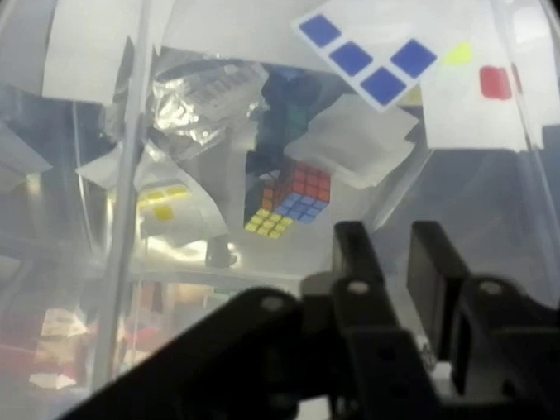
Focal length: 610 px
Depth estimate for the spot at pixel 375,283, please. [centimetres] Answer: 13.1
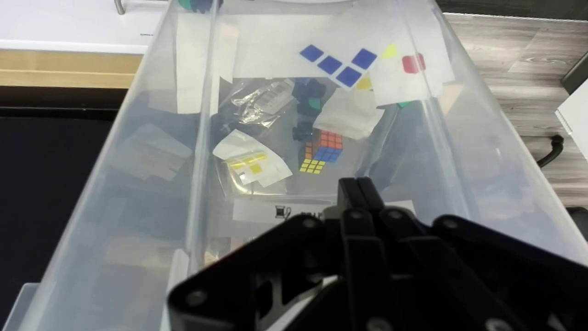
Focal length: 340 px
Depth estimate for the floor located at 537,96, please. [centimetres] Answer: 174.6
